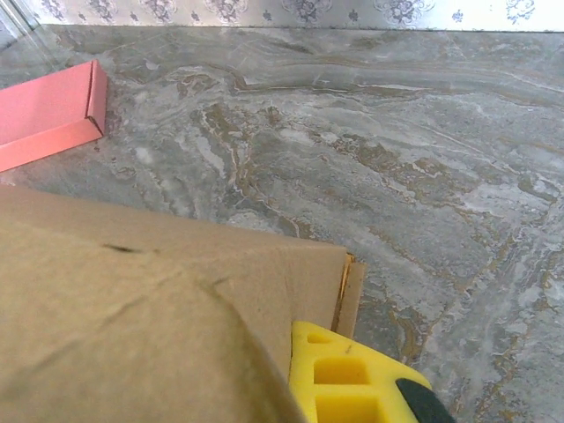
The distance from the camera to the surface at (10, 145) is 35.7cm.
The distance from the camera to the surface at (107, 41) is 53.1cm.
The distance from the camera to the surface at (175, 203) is 30.2cm.
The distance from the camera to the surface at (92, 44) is 53.4cm.
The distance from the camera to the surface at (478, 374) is 18.6cm.
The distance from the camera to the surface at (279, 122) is 34.2cm.
